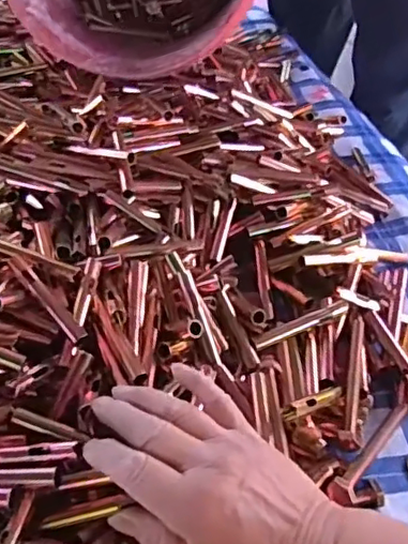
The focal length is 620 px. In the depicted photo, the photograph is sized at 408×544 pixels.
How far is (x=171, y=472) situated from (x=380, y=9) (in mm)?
762

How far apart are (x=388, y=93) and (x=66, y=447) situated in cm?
75.1

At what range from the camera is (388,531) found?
1.074ft

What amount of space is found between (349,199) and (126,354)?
11.89 inches

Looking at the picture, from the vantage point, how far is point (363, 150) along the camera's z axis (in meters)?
0.741

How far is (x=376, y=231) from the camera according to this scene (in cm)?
62.8

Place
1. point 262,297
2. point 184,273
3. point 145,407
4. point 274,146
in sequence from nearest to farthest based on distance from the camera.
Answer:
1. point 145,407
2. point 184,273
3. point 262,297
4. point 274,146

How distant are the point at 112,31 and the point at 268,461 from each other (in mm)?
585

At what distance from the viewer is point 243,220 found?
1.834 feet

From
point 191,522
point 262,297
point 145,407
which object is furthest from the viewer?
point 262,297

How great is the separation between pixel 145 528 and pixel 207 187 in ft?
1.018

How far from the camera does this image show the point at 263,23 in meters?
1.014

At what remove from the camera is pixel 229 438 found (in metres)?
0.356

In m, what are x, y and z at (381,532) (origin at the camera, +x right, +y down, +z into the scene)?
(0.089, 0.131, 0.327)

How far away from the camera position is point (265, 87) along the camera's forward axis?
75.2 cm

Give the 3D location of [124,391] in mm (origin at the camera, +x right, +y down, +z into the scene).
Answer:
(-49, 72, 384)

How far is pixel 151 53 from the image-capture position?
0.765 m

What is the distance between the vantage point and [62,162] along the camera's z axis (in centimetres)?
53.6

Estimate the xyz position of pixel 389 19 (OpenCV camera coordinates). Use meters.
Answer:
(0.262, -0.358, 0.864)

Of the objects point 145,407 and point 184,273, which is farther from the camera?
point 184,273

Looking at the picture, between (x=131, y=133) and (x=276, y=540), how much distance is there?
0.384 meters

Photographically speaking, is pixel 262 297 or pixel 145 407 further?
pixel 262 297
